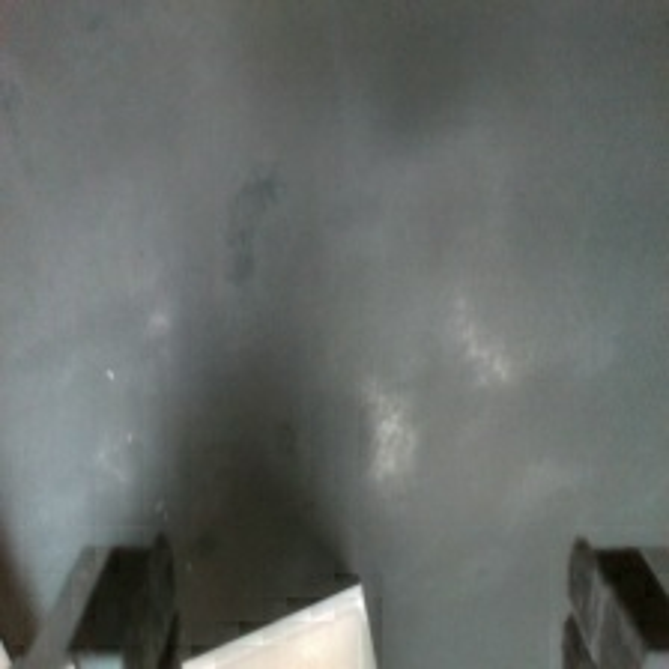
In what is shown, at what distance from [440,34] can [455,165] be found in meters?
0.02

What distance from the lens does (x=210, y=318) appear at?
0.13 metres

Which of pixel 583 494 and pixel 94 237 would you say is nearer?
pixel 94 237

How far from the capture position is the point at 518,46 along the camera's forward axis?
0.371ft

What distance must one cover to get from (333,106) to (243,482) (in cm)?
6.8

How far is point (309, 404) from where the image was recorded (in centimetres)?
13.5

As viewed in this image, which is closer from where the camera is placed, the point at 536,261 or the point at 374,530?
the point at 536,261

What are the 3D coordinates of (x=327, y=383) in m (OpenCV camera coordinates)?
(-0.003, 0.009, 0.134)

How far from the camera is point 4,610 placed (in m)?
0.15

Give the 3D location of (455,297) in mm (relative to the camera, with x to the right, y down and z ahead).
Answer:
(32, -5, 130)

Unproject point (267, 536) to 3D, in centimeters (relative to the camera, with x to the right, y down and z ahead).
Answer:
(-2.2, 3.6, 14.7)

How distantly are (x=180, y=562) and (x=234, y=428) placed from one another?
0.03m

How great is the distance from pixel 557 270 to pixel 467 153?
1.31 inches

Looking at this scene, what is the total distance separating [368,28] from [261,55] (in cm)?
2.5

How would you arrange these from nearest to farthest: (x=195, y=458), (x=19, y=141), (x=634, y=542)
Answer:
(x=19, y=141)
(x=195, y=458)
(x=634, y=542)

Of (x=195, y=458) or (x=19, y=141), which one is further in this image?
(x=195, y=458)

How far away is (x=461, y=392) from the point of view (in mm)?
138

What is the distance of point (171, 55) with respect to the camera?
0.11 metres

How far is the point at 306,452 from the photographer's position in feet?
0.46

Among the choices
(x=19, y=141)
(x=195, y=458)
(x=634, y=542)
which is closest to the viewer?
(x=19, y=141)

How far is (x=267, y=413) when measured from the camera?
0.14 m

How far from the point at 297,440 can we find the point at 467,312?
53 millimetres

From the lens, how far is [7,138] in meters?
0.11
